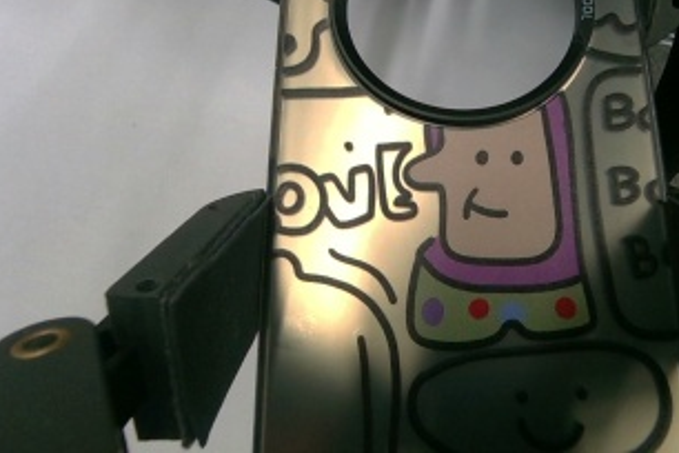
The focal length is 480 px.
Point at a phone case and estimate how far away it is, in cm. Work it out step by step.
Position in the image: (469, 323)
Edge pixels: (269, 186), (662, 186)
Size in pixels = 662 − 269 = 393 px
Actual size ≈ 7.1 cm
Distance from the camera = focal length × actual size / size in pixels = 480 × 7.1 / 393 = 8.7 cm
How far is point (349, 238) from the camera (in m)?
0.085
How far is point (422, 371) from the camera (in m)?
0.079
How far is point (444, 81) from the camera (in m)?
0.092
